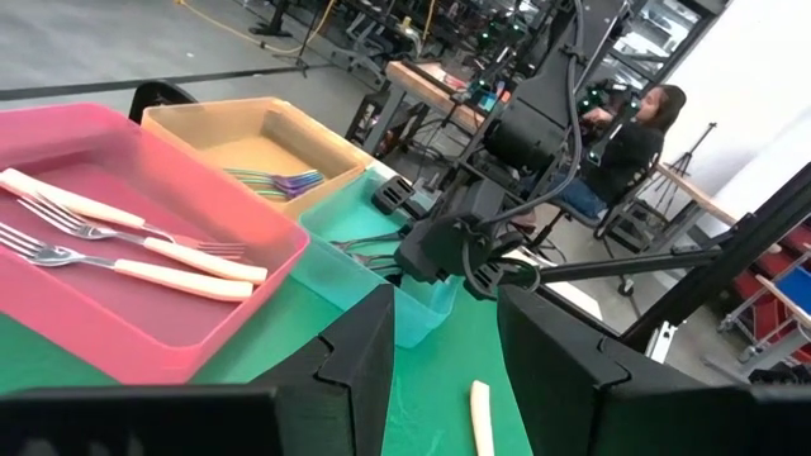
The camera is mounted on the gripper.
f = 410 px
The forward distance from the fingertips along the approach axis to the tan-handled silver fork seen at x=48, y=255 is 0.19 metres.
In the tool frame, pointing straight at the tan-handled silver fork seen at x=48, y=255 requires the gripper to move down.
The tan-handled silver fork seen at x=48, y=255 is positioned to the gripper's left.
